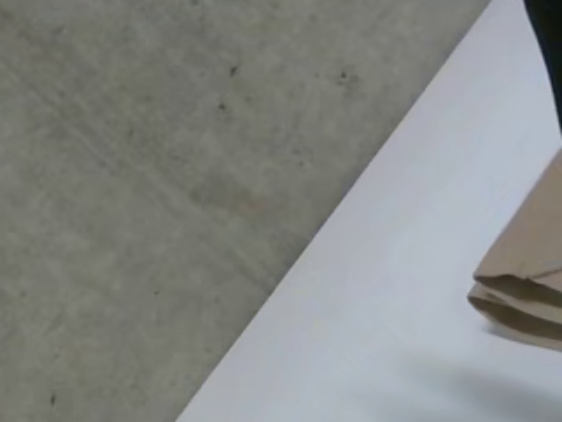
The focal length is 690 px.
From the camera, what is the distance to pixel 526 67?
1.801 ft

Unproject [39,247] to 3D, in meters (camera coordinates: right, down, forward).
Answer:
(-0.219, 0.034, 0.607)

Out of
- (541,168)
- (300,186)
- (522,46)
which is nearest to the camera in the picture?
(541,168)

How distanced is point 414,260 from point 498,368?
147 mm

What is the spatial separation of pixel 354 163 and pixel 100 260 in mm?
273

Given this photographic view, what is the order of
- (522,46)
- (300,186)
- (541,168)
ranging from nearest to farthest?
(541,168) → (522,46) → (300,186)

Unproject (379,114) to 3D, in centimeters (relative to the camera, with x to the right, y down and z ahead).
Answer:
(10.0, -10.1, 72.6)

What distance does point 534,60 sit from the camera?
21.43 inches

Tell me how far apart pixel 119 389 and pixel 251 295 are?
0.150 m

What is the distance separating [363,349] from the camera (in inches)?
17.32

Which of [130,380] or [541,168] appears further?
[130,380]

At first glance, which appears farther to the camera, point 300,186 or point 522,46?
point 300,186

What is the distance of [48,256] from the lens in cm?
60.9

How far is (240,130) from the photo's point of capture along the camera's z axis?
675 mm

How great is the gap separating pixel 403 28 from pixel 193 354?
1.321 feet

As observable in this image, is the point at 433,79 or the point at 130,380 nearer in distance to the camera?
the point at 130,380

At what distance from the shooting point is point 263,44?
2.254ft

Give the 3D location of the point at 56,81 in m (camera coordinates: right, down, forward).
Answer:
(-0.209, -0.121, 0.617)

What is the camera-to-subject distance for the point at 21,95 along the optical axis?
606 mm

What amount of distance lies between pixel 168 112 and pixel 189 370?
24.3 cm

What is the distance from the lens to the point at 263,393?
1.700 feet

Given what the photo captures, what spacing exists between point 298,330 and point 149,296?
16.2 cm

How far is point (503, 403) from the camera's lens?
310mm
